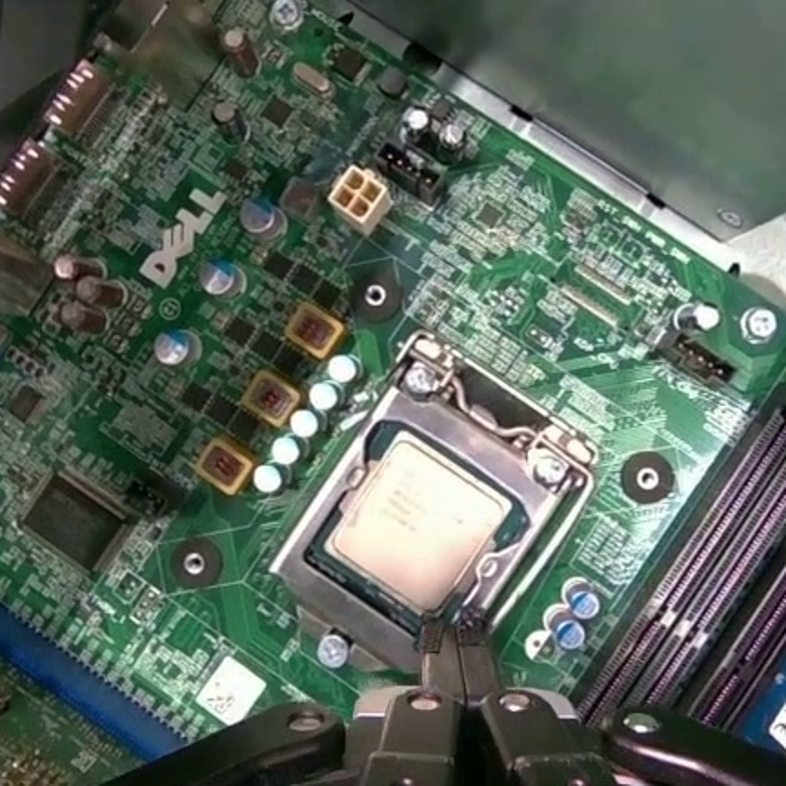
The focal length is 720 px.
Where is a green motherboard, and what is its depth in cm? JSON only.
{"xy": [526, 270], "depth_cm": 16.8}
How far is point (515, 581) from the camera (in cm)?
16.4
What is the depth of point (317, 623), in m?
0.163
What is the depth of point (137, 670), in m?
0.167
